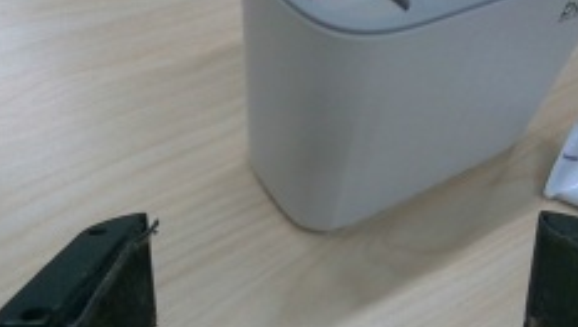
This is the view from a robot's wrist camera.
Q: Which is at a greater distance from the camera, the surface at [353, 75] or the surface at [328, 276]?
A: That would be the surface at [328, 276].
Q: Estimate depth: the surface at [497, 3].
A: Roughly 175 millimeters from the viewpoint.
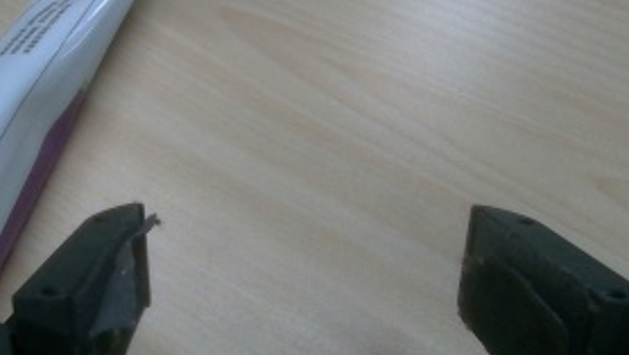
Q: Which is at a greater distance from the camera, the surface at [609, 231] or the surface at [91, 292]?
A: That would be the surface at [609, 231].
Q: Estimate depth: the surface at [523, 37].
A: Roughly 204 millimeters from the viewpoint.
